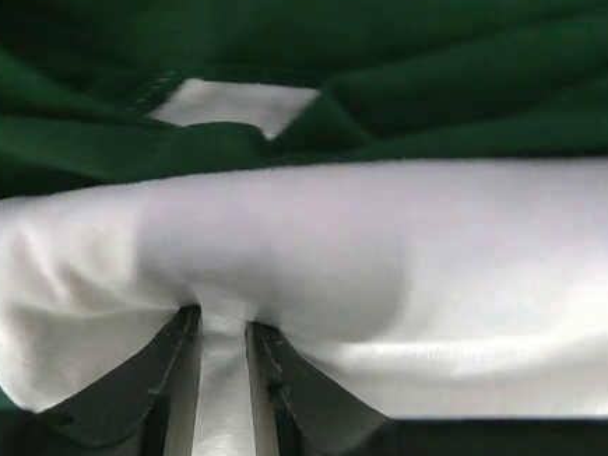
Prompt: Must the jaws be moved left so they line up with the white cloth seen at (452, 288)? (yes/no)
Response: no

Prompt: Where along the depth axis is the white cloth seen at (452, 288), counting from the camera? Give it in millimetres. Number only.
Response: 129

